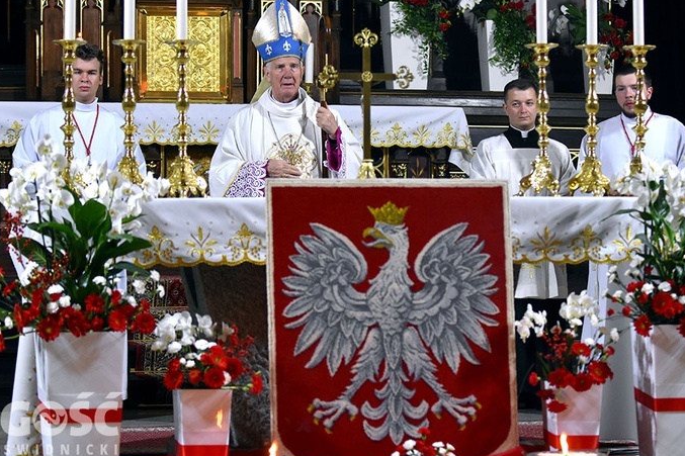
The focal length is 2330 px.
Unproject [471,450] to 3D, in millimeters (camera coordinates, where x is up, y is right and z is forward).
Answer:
(-793, 458, 8291)

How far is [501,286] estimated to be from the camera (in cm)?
841

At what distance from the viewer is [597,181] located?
9044mm

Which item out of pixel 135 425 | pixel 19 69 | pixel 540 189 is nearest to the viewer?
pixel 540 189

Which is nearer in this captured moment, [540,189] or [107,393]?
[107,393]

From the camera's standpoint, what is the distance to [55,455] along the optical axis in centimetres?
774

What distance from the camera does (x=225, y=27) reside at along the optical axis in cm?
1393

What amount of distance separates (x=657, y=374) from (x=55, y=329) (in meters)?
2.19

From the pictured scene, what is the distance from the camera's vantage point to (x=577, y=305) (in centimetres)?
831

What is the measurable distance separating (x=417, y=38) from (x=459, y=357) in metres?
7.12

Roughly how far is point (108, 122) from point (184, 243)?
3628 mm

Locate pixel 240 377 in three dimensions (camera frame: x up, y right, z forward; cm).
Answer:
(-56, -38, 877)

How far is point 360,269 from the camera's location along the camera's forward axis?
27.2 feet

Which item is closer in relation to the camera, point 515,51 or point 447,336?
point 447,336

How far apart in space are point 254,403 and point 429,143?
5091mm

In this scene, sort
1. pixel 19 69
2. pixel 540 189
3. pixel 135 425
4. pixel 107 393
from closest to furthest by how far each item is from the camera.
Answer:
pixel 107 393
pixel 540 189
pixel 135 425
pixel 19 69

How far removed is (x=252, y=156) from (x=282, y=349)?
2.15 m

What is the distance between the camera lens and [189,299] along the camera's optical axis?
9057 mm

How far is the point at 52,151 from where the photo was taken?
8.04 metres

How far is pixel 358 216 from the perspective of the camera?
27.3 ft

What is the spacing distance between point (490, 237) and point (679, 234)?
0.73 meters

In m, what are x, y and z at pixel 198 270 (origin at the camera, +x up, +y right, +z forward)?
(-0.16, -0.54, 8.73)

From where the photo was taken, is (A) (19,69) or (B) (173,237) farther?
(A) (19,69)
